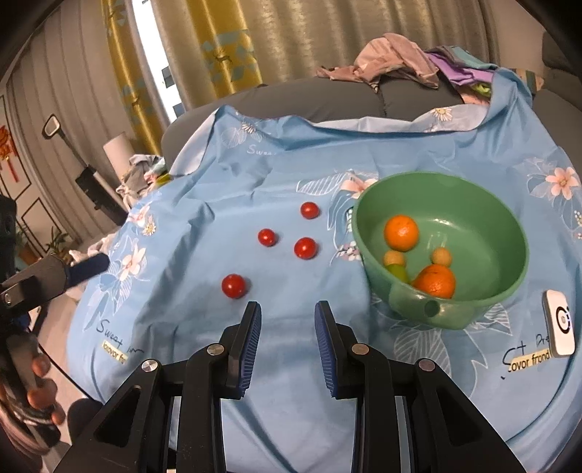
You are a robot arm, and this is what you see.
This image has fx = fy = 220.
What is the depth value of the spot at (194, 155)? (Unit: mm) Its depth is about 649 mm.
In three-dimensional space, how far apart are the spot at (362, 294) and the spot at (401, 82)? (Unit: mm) Looks like 649 mm.
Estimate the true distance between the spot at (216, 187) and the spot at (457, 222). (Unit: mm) That's roughly 504 mm.
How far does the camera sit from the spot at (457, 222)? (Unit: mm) Around 246 mm.
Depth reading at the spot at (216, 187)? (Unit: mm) Around 514 mm.
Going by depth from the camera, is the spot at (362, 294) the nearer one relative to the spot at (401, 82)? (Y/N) Y
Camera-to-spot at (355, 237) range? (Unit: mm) Around 199 mm.
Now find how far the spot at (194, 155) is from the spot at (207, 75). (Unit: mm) Somewhere around 591 mm.
